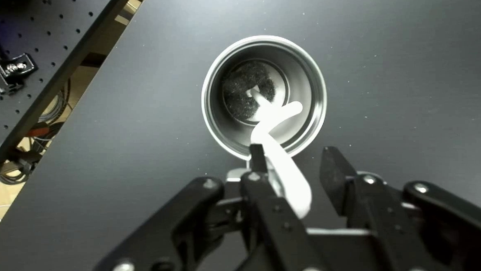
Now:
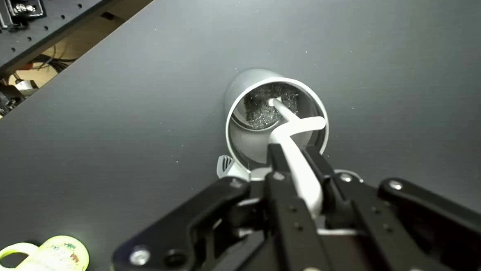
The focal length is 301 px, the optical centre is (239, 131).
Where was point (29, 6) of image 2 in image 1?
[20, 64]
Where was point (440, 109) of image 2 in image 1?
[477, 26]
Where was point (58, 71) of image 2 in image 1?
hidden
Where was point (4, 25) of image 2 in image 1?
[1, 90]
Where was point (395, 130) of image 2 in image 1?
[432, 67]
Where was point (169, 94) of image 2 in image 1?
[176, 106]
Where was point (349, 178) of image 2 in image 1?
on the gripper
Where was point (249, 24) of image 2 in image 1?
[235, 7]
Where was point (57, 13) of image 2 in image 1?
[47, 62]
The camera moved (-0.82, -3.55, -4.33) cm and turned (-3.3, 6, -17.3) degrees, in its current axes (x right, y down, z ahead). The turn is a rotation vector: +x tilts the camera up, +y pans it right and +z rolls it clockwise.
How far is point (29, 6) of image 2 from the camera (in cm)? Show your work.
Match in image 1: (20, 64)
Lens distortion: small
With the camera's turn undone = (20, 64) rotated by (3.3, -6, 17.3) degrees = (-1, -35)
Shift in y = -35 - 6 = -41 px
Pixels from centre = -35 - 131 = -166 px
Depth = (focal length · move down - pixels from centre · move ahead) / shift = (301 · (-3.55) - (-166) · (-4.33)) / (-41) = (-1068.55 - 718.78) / (-41) = -1787.33 / (-41) = 43.6 cm
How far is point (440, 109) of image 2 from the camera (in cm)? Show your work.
Match in image 1: (477, 26)
Lens distortion: small
With the camera's turn undone = (477, 26) rotated by (3.3, -6, 17.3) degrees = (454, 82)
Shift in y = 82 - 109 = -27 px
Pixels from centre = 82 - 131 = -49 px
Depth = (focal length · move down - pixels from centre · move ahead) / shift = (301 · (-3.55) - (-49) · (-4.33)) / (-27) = (-1068.55 - 212.17) / (-27) = -1280.72 / (-27) = 47.4 cm
